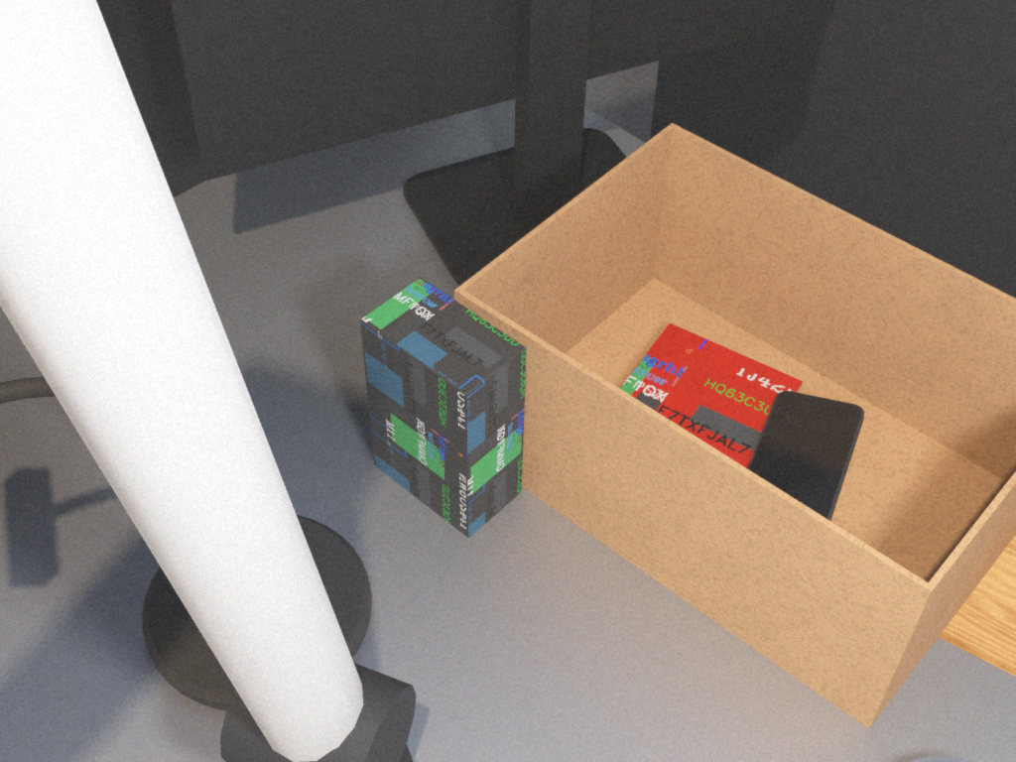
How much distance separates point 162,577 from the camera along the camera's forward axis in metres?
0.964

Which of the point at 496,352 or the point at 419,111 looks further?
the point at 419,111

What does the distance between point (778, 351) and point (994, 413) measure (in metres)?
0.193

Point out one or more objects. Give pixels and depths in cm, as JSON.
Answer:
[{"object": "box", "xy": [444, 404], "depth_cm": 91.8}, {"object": "phone", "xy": [808, 447], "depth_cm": 103.3}]

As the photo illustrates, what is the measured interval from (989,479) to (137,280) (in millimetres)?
824

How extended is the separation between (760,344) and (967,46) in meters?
0.512

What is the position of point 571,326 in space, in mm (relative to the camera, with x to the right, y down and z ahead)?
(53, -45, 1119)

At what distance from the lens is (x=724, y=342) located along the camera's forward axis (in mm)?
1149

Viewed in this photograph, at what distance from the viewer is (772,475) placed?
40.04 inches

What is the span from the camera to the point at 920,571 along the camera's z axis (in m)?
0.994

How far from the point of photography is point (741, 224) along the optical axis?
3.567 feet

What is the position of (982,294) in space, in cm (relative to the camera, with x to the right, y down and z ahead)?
(34.2, -6.3, 96.2)

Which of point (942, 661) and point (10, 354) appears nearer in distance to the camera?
point (942, 661)

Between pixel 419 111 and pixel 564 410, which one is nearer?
pixel 564 410

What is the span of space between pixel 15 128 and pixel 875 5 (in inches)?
51.95

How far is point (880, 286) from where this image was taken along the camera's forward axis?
102.4 cm

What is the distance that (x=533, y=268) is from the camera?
3.327ft

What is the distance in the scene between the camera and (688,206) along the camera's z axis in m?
1.118
